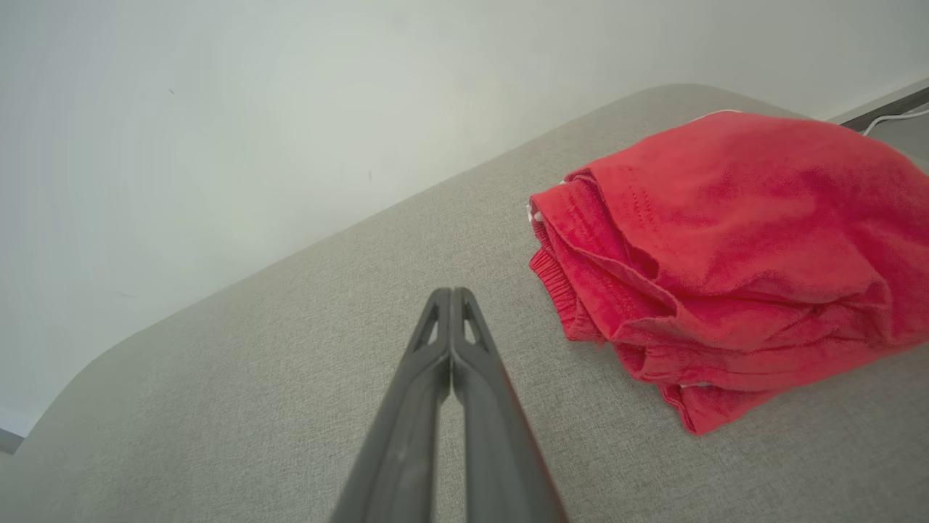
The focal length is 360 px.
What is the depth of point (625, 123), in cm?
38.0
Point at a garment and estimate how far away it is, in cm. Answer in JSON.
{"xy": [730, 258], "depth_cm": 13.6}
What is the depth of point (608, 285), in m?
0.16
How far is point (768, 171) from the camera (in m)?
0.15
